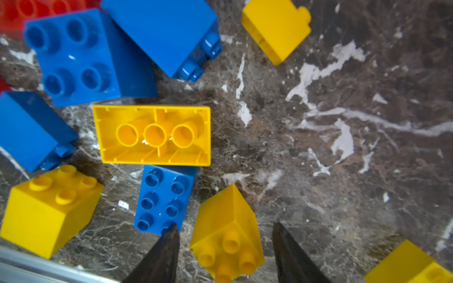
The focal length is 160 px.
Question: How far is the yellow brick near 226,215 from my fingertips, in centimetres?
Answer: Approximately 1.2 cm.

